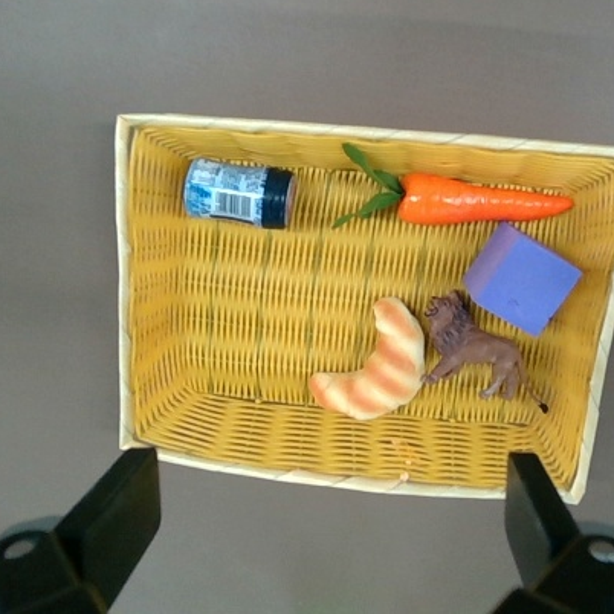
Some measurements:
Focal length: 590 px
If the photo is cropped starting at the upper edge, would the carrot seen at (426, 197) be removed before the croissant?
yes
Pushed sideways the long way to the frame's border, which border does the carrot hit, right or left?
left
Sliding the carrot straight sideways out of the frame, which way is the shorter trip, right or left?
right
